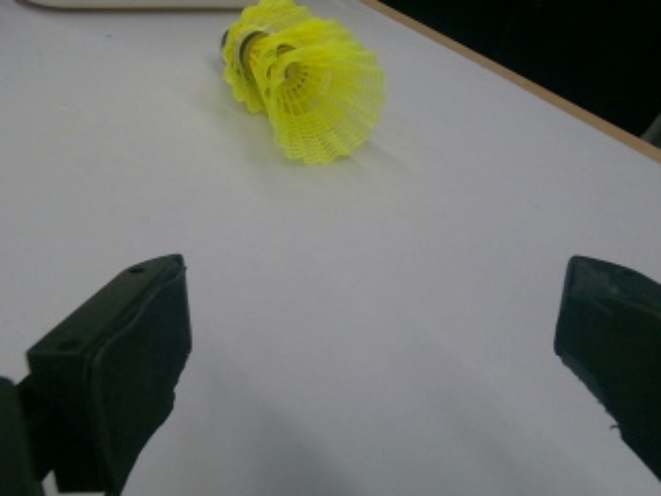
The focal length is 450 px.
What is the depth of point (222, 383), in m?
0.141
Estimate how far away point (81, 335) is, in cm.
6.4
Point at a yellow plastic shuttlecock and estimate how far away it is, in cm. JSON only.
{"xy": [302, 71], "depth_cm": 25.2}
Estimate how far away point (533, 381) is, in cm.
17.0
